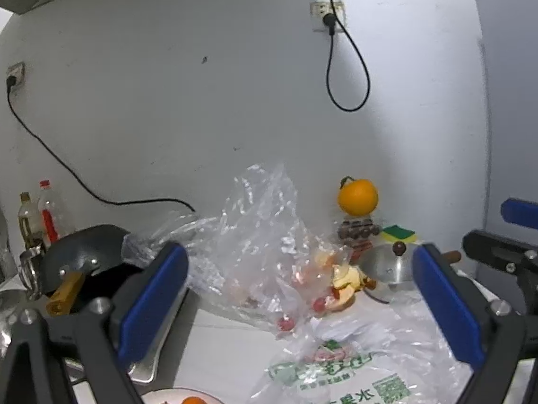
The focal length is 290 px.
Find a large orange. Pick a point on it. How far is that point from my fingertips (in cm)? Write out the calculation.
Where the fingertips would meet: pixel (296, 242), depth: about 13.1 cm
Large orange: pixel (358, 195), depth: about 66.0 cm
Ahead = object depth - fingertip depth = 66.0 - 13.1 = 52.9 cm
Right of the fingertips: about 14.3 cm
Down from the fingertips: about 3.2 cm
Straight-line distance = sqrt(ahead^2 + right^2 + down^2) = sqrt(52.9^2 + 14.3^2 + 3.2^2) = 54.9 cm
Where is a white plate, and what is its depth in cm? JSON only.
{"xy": [161, 395], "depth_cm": 27.0}
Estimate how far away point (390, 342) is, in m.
0.384
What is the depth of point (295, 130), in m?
0.743
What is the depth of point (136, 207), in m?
0.692
